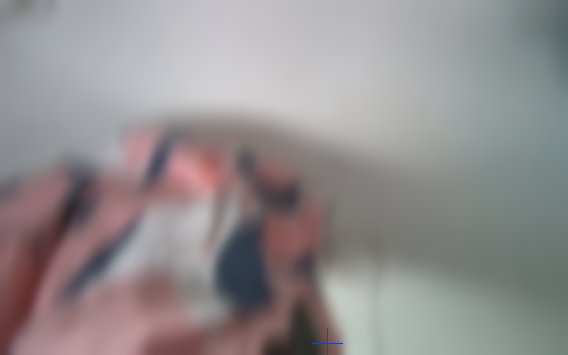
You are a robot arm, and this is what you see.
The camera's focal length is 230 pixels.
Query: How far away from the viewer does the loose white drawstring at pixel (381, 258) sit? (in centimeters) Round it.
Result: 18 centimetres
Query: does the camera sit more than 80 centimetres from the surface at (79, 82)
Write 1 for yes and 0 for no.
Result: 0
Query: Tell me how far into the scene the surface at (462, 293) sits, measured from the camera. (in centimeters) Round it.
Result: 17 centimetres
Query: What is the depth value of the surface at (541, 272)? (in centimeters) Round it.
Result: 16 centimetres
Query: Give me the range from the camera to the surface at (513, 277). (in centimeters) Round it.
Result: 16 centimetres
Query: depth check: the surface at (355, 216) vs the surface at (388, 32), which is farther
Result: the surface at (388, 32)
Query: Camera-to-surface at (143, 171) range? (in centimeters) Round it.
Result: 18 centimetres
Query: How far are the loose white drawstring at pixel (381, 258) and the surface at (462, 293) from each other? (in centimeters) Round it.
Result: 6 centimetres
